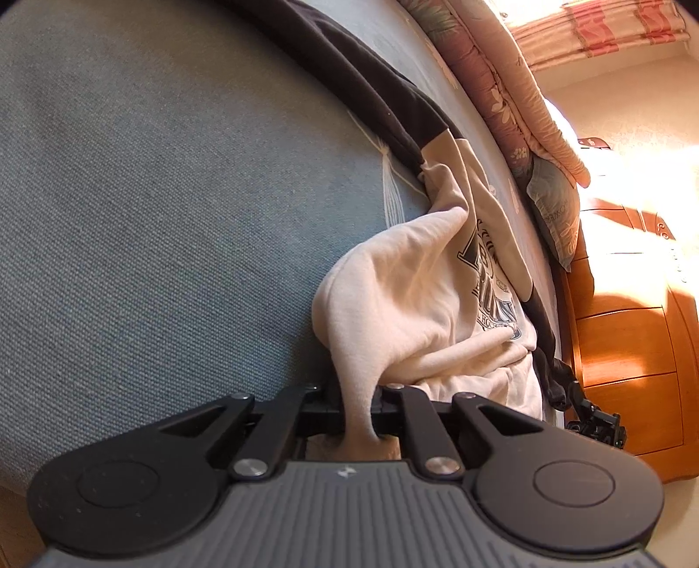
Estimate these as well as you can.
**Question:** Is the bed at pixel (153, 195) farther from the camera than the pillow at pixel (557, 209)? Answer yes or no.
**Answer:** no

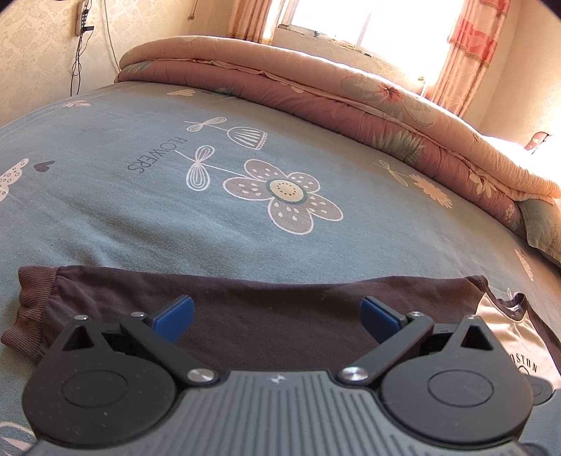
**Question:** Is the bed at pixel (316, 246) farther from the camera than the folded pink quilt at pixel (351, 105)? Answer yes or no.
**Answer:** no

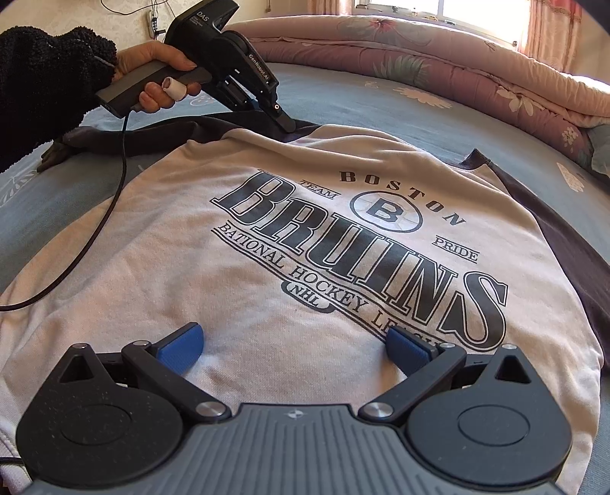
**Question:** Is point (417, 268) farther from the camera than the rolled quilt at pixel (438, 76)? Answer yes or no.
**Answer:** no

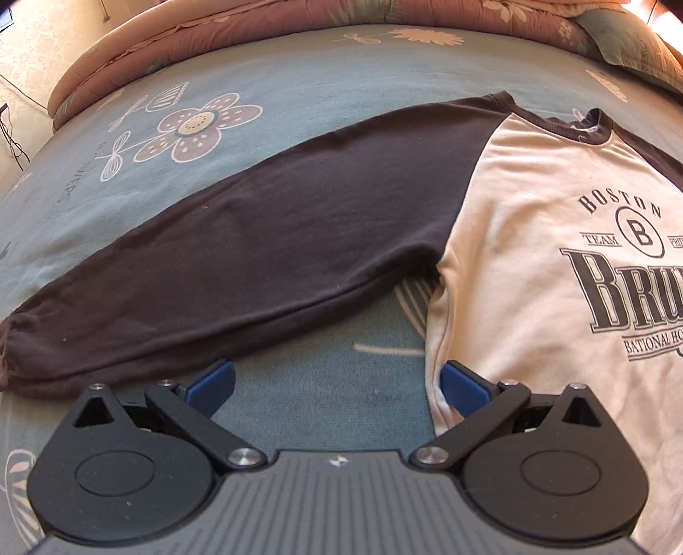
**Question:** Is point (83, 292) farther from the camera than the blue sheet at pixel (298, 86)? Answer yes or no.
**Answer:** no

